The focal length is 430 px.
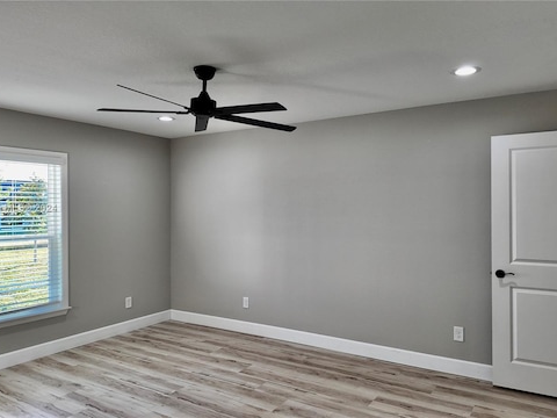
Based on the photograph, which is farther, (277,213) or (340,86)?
(277,213)

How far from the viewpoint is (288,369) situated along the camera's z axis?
12.7 feet

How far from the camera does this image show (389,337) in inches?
161

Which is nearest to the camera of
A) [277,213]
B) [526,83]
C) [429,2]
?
[429,2]

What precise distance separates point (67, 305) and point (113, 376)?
1137mm

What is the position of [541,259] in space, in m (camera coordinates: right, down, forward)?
(2.03, 0.39, 3.30)

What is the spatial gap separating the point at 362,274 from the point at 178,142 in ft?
9.74

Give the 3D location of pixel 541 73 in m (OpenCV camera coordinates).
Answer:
(1.84, -0.94, 2.98)

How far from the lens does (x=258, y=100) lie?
3.72 meters

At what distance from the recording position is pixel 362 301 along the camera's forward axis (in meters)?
4.24

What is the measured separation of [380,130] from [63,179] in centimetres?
324

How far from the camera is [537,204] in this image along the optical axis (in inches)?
130

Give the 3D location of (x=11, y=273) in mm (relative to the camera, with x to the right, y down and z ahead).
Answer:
(-2491, 600, 3993)

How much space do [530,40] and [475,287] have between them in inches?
82.5

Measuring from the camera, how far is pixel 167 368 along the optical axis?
154 inches

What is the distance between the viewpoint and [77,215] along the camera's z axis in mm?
4573

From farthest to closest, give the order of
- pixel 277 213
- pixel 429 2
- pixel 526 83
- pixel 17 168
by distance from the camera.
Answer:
pixel 277 213 > pixel 17 168 > pixel 526 83 > pixel 429 2

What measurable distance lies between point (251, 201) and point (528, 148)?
2.85m

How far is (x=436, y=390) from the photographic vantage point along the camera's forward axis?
11.2ft

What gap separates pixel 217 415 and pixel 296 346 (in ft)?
5.29

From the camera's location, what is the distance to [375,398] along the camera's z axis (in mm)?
3273

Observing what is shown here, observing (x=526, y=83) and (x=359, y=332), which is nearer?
(x=526, y=83)

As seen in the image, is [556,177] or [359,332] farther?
[359,332]
